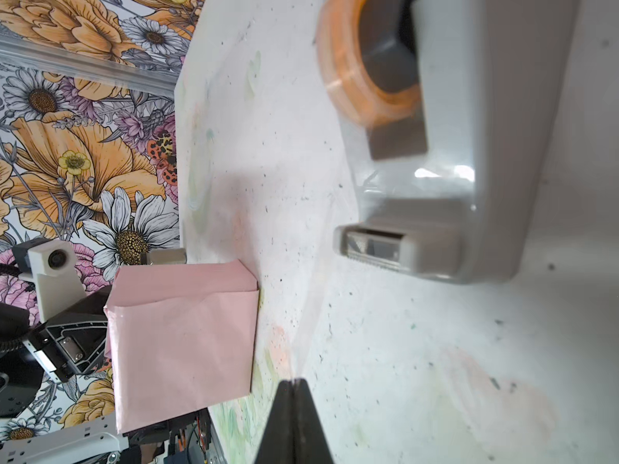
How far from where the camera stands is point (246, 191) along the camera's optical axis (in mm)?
296

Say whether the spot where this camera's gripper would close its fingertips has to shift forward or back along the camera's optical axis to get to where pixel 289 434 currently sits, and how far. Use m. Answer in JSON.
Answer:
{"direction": "back", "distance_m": 0.026}

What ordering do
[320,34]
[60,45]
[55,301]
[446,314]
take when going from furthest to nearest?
[60,45] > [55,301] > [446,314] > [320,34]

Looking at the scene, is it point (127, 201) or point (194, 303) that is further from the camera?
point (127, 201)

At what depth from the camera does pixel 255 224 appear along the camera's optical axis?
0.28m

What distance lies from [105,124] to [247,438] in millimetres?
813

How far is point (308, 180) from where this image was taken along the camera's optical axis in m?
0.19

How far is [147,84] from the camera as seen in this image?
0.74m

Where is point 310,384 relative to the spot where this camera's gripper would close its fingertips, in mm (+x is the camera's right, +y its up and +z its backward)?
(7, -57, -107)

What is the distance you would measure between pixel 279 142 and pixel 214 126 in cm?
22.2

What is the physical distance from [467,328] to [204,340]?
23.2 centimetres

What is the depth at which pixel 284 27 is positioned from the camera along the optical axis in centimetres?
21.6

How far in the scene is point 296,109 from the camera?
20.4 centimetres

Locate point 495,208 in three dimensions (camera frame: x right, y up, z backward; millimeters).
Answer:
(52, 6, -78)

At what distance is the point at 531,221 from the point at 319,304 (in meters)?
0.13

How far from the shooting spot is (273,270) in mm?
246

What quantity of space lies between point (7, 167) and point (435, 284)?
0.94 metres

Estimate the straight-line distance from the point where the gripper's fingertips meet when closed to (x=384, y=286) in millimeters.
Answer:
71

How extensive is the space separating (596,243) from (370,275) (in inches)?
3.33

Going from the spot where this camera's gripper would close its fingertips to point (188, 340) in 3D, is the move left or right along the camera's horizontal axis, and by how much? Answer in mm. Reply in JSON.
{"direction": "left", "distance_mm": 111}

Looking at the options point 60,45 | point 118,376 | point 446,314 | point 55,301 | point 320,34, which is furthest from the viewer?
point 60,45

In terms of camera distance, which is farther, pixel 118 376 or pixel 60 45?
pixel 60 45

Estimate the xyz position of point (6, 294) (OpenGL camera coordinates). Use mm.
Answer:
(-772, -147, -601)

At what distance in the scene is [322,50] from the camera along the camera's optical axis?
0.08 m

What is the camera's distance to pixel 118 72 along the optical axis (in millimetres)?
692

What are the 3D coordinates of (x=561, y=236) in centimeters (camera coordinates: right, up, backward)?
(7.5, -0.1, -8.3)

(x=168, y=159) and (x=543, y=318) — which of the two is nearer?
(x=543, y=318)
